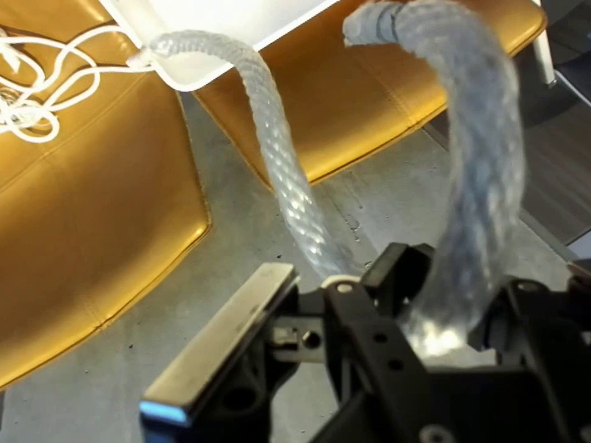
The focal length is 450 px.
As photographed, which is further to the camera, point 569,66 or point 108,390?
point 569,66

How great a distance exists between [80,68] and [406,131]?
1.360ft

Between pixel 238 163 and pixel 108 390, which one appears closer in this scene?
pixel 108 390

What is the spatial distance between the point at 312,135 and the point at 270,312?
16.14 inches

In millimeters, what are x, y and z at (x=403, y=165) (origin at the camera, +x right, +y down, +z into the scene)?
(140, -73, 573)

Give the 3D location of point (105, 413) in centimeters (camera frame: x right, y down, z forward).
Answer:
(-23.7, 24.1, 58.8)

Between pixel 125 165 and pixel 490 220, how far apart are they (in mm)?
520

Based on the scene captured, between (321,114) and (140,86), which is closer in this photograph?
(321,114)

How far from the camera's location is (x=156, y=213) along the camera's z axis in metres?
0.512

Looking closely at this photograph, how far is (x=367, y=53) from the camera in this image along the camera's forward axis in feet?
1.739

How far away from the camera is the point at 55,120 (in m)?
0.617

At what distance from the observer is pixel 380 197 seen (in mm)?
564

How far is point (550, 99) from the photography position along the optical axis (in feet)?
3.700

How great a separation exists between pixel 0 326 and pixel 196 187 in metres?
0.287

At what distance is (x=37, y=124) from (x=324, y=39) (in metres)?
0.390

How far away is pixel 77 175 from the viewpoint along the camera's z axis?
608 mm

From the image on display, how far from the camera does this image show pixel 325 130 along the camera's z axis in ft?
1.657

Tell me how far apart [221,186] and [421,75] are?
347mm

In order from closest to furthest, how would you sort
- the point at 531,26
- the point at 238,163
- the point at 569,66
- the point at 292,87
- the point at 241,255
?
the point at 531,26 → the point at 292,87 → the point at 241,255 → the point at 238,163 → the point at 569,66

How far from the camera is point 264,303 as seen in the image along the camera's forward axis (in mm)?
119

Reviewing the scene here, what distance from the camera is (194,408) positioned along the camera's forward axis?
8.5 cm

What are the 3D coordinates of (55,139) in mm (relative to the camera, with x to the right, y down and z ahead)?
(-319, -109, 632)

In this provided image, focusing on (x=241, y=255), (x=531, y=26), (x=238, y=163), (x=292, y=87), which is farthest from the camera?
(x=238, y=163)
